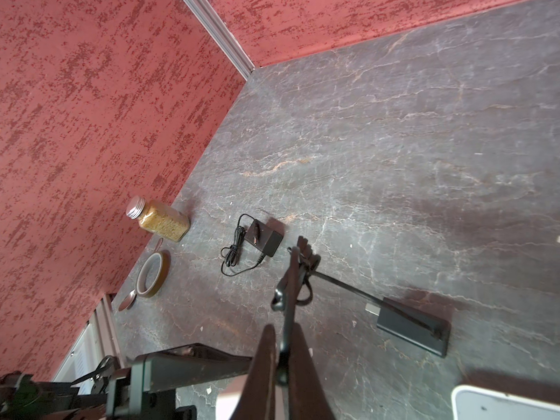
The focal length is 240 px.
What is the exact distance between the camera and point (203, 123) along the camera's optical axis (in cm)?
69.5

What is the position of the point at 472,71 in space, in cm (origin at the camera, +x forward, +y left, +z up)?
(28.9, -23.8, 16.1)

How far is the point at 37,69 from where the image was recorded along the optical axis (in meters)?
0.448

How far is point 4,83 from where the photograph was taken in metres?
0.427

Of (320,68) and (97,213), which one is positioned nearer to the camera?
(320,68)

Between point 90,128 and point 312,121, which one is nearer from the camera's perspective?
point 312,121

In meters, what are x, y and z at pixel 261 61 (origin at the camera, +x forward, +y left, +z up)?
(0.691, 0.054, 0.415)

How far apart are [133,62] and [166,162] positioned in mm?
231

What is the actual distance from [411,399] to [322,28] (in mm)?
589

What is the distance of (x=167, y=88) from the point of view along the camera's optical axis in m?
0.607

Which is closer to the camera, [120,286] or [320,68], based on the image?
[320,68]

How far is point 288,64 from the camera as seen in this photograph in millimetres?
577

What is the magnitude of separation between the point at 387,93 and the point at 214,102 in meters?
0.520

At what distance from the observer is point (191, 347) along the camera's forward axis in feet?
0.677

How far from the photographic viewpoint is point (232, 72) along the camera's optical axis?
28.15 inches

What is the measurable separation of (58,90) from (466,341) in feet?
2.452

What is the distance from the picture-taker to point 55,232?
1.730 ft
